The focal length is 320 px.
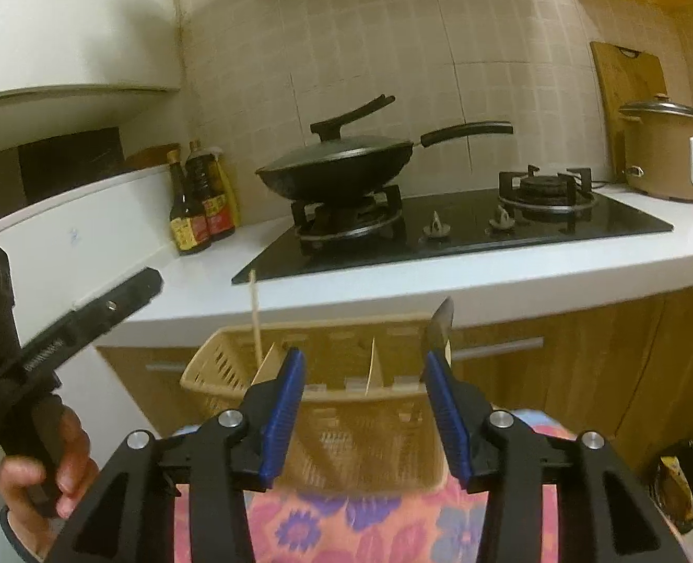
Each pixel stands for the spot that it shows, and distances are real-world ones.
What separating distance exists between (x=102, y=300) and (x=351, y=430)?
0.563 ft

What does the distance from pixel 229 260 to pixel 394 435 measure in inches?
21.08

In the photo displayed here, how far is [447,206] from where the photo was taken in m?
0.639

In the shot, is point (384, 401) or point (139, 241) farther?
point (139, 241)

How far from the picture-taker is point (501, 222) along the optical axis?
41.2 centimetres

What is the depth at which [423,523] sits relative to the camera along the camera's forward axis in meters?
0.202

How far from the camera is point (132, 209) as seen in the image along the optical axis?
643mm

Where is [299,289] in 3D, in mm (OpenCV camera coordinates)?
(-60, 10, 406)

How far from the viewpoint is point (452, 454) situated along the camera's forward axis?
0.240ft

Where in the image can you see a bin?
(682, 484)

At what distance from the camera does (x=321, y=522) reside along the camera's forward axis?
0.221 meters

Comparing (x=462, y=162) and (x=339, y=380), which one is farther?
(x=462, y=162)

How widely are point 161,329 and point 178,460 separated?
0.436 metres

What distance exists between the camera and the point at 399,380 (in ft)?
0.803

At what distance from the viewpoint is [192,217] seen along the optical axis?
0.738 m

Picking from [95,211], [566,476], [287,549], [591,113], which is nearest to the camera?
[566,476]

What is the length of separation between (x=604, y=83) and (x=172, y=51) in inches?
52.62

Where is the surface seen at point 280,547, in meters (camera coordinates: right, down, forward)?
(-0.061, 0.227, 0.201)

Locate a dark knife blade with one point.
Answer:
(439, 330)
